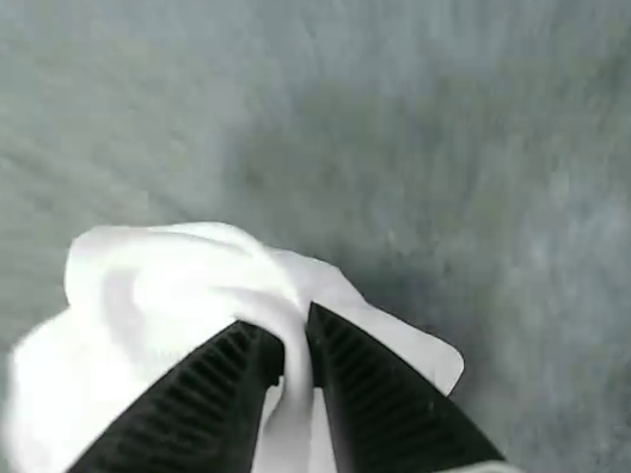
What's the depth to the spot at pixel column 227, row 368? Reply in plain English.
Somewhere near 10.8 centimeters.
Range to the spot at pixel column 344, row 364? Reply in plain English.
11.2 centimeters, roughly.
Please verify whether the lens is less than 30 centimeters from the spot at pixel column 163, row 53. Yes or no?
Yes.
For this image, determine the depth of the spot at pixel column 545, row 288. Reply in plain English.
It's about 20.4 centimeters away.
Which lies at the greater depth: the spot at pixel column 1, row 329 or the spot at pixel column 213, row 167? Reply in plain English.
I think the spot at pixel column 1, row 329.
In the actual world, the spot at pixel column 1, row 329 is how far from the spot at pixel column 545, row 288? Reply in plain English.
About 23.6 centimeters, straight-line.
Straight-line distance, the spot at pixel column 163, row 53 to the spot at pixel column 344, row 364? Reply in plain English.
14.3 centimeters
